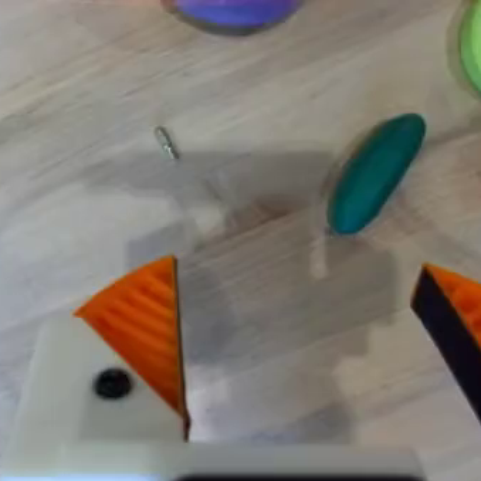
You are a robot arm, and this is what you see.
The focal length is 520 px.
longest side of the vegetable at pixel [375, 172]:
9.0 cm
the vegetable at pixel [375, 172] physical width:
3.4 cm
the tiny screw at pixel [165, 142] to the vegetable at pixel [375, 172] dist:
14.1 cm
